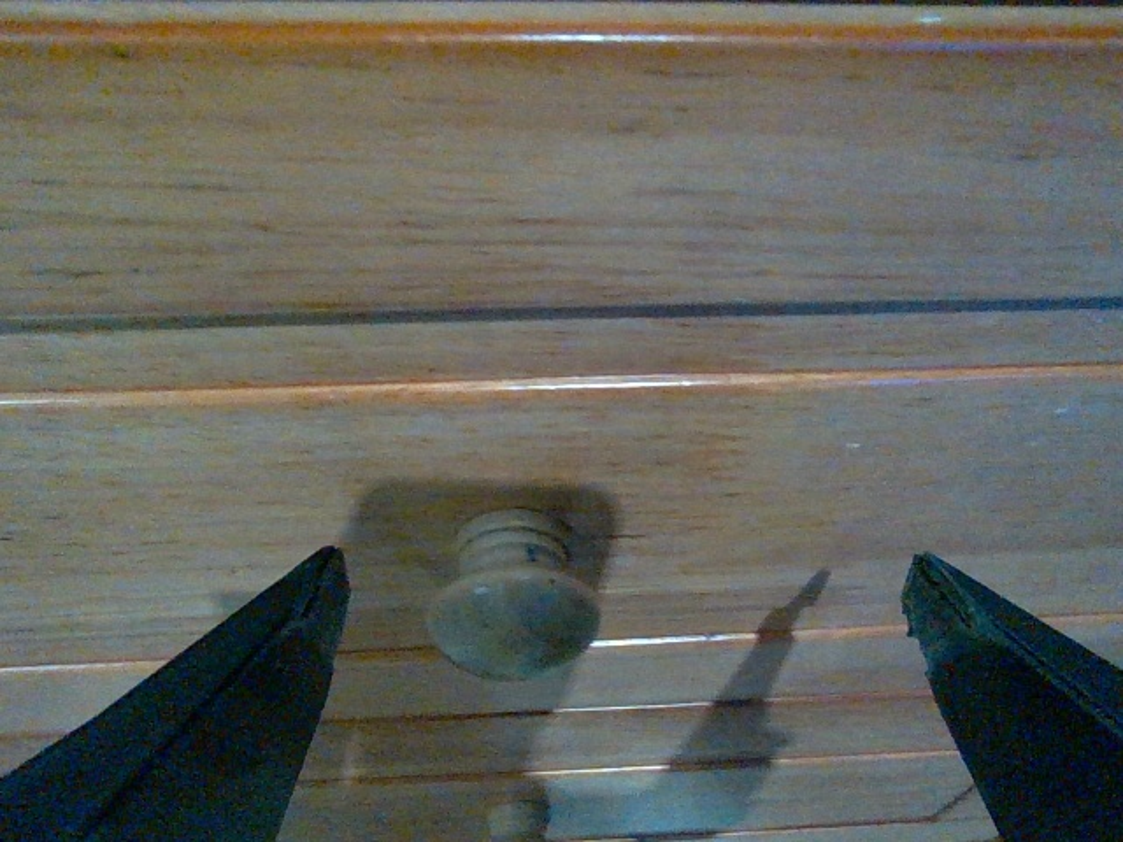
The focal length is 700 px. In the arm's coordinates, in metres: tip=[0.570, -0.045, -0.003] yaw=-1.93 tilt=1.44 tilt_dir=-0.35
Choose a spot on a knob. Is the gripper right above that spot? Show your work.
Knob: pixel (513, 607)
Going straight down, the gripper lands at: (622, 578)
Error right in the picture ≈ -0.015 m
Error up in the picture ≈ -0.006 m
Picture right, in the arm's axes = (cos(yaw), sin(yaw)) = (cos(-1.93), sin(-1.93)) = (-0.352, -0.936)
Picture up, in the arm's axes = (-sin(yaw), cos(yaw)) = (0.936, -0.352)
Move = error right × picture right + error up × picture up = -0.015 × (-0.352, -0.936) + (-0.006) × (0.936, -0.352) = (0.000, 0.016) m
Goal = tip + move = (0.570, -0.045) + (0.000, 0.016) = (0.570, -0.029) m
Distance to move = √(0.000² + 0.016²) = 0.016 m
Lined up (within 0.02 m)? 0.016 < 0.02, so yes
